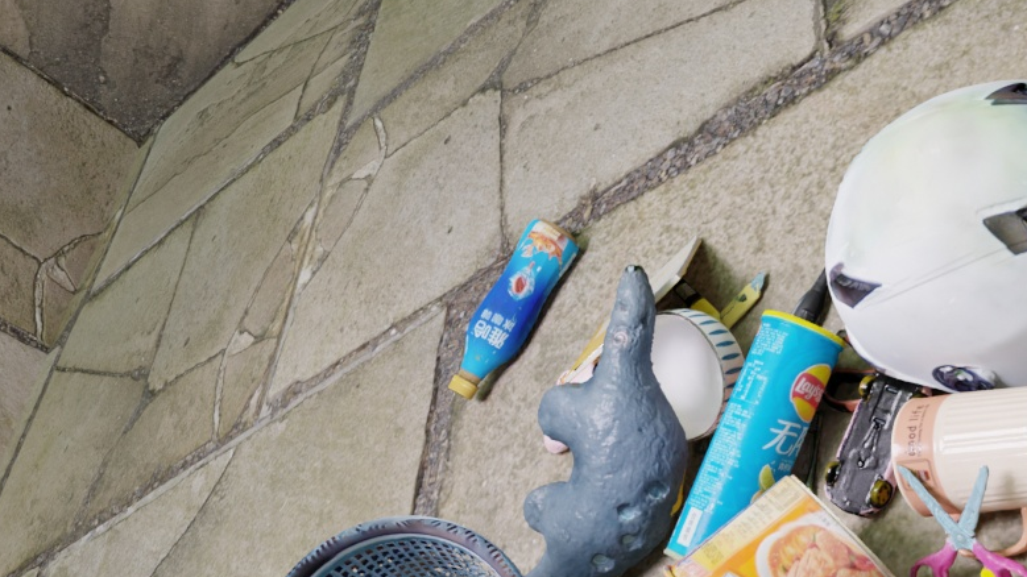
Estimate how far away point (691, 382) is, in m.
1.037
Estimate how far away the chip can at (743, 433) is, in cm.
96.0
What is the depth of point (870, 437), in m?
0.901
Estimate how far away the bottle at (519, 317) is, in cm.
137.1
